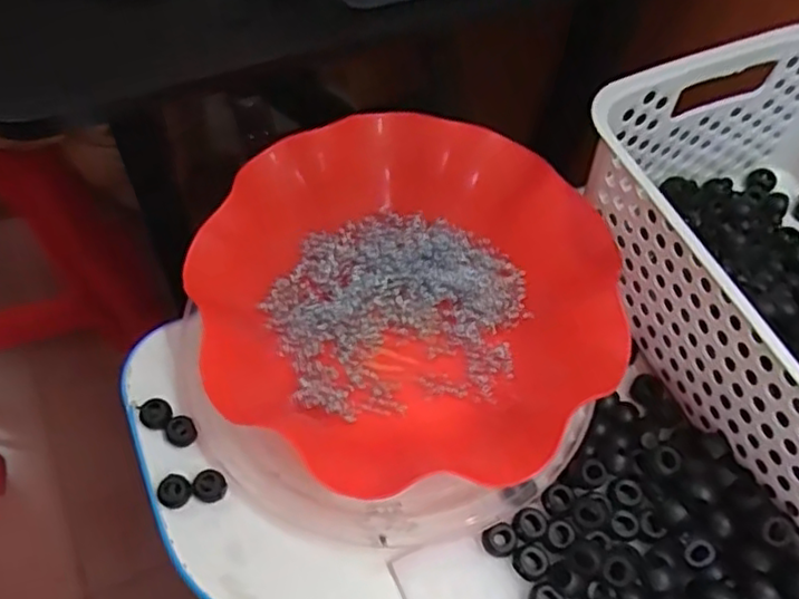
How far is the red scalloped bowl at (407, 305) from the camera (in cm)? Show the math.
Opposite edges: (187, 294), (621, 294)
Real size ≈ 24.2 cm
Apparent size = 621 − 187 = 434 px
Focal length ≈ 710 px
Depth = focal length × real size / apparent size = 710 × 24.2 / 434 = 39.6 cm
